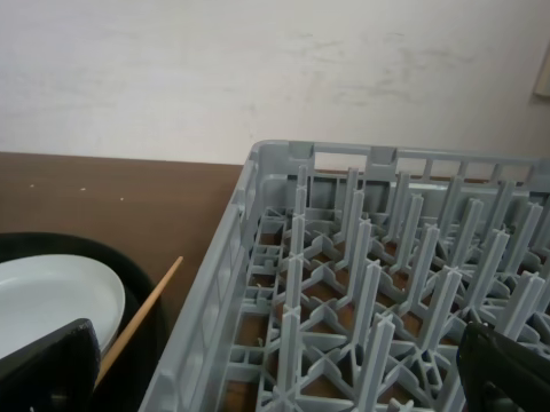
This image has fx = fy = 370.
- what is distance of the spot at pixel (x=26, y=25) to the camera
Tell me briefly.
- Maybe 54.8 cm.
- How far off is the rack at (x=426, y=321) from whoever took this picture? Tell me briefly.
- 28.1 cm or so.
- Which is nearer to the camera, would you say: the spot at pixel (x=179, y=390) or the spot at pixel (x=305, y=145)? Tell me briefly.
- The spot at pixel (x=179, y=390) sits closer.
